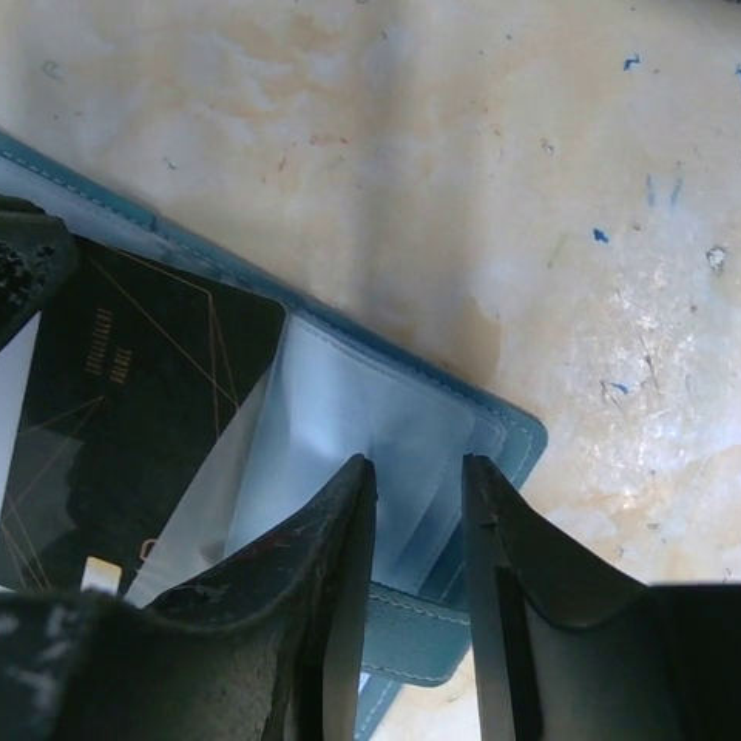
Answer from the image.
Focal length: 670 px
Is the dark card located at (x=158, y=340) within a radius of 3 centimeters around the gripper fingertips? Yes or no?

no

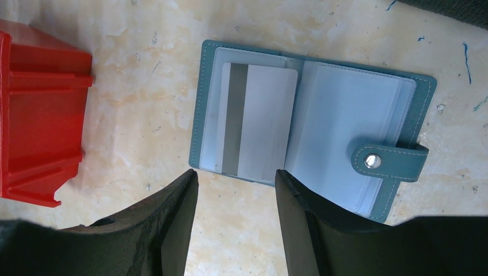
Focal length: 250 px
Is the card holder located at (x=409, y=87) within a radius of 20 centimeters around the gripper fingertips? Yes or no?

yes

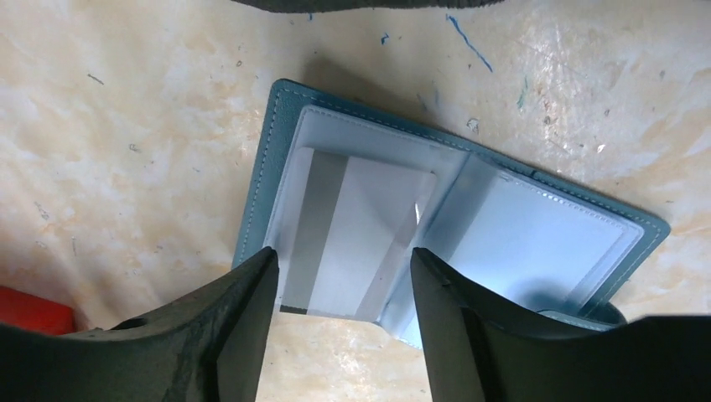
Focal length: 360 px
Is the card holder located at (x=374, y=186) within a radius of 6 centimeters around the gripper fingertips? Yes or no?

yes

